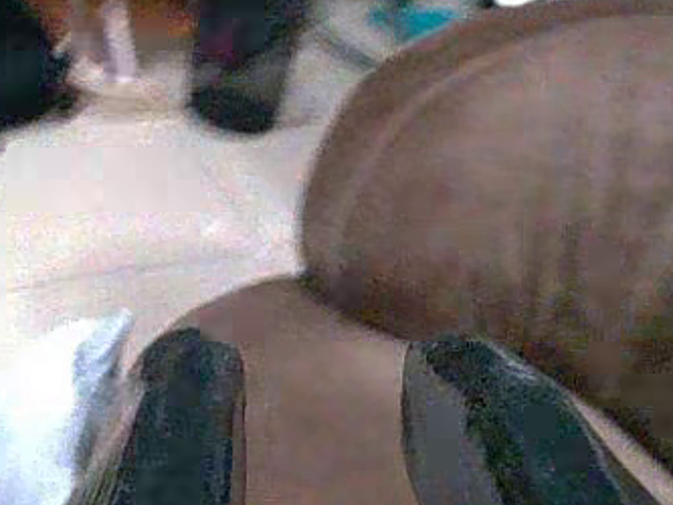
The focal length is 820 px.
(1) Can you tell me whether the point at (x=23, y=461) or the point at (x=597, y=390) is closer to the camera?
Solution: point at (x=23, y=461)
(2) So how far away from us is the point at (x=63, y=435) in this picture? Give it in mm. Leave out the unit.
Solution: 623
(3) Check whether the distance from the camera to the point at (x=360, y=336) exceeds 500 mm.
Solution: Yes.
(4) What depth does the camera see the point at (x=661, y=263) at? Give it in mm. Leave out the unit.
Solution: 694
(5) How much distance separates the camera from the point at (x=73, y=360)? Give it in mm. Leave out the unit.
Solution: 687
